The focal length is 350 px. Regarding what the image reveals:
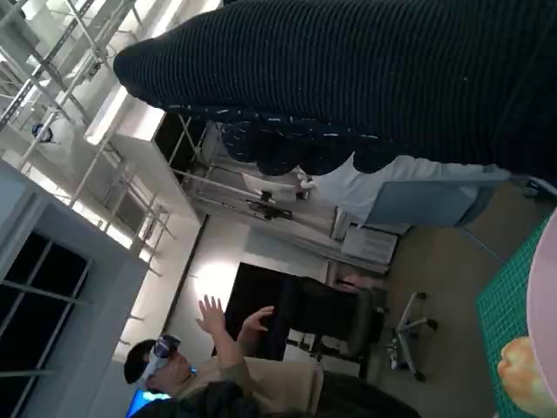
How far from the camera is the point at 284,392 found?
3.802 ft

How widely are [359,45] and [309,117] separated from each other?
1.8 centimetres

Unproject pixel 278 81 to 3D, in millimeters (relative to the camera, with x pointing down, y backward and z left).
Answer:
(-28, -77, 0)

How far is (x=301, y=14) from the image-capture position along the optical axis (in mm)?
76

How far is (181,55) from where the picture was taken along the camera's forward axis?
0.084 m

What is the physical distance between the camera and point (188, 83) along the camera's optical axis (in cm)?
8.5

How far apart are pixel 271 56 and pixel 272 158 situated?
0.172ft

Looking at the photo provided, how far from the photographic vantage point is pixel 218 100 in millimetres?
85

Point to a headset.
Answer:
(164, 347)

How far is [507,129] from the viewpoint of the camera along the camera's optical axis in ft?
0.205

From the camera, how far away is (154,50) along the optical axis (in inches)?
3.46

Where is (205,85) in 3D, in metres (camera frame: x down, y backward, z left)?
(-0.029, -0.084, 0.017)

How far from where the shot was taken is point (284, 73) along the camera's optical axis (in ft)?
0.250

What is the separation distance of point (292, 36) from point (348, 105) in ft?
0.063

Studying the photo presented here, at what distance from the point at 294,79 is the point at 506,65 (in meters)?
0.039
